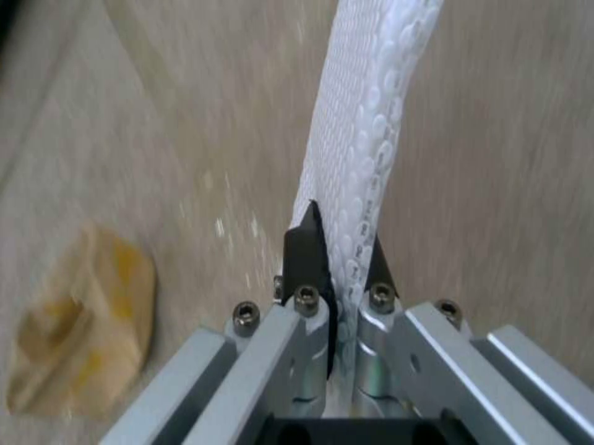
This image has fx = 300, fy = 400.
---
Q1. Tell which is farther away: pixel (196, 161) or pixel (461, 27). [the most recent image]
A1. Of pixel (196, 161) and pixel (461, 27), the more remote from the camera is pixel (196, 161).

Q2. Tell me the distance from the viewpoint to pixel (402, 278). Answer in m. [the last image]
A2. Measured from the camera, pixel (402, 278) is 0.184 m away.

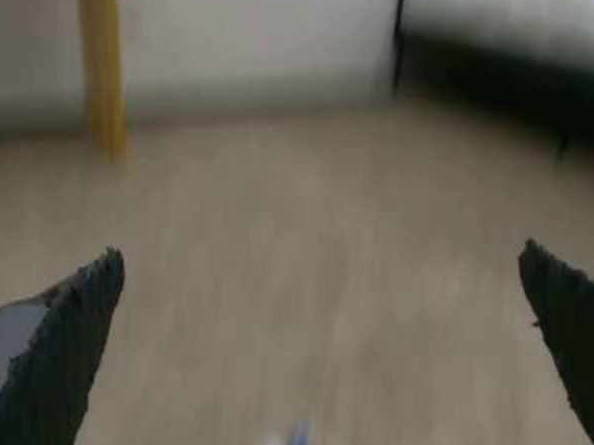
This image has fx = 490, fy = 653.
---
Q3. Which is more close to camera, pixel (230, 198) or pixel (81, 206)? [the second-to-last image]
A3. Between pixel (230, 198) and pixel (81, 206), the one closer to the camera is pixel (230, 198).

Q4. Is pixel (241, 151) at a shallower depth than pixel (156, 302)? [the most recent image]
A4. no

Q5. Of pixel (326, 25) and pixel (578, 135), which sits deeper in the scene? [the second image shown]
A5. Between pixel (326, 25) and pixel (578, 135), the greater distance from the camera belongs to pixel (326, 25).

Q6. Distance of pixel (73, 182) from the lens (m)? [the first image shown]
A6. The distance from the camera to pixel (73, 182) is 0.469 m.

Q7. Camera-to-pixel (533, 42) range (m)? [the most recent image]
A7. The depth at pixel (533, 42) is 2.031 m.

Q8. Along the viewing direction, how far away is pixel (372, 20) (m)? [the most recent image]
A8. The range from the camera to pixel (372, 20) is 2.485 m.

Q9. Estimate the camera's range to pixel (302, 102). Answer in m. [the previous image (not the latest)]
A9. The distance between the camera and pixel (302, 102) comes out to 0.249 m.

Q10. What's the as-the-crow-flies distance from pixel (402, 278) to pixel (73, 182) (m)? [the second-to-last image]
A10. The straight-line distance between pixel (402, 278) and pixel (73, 182) is 0.513 m.

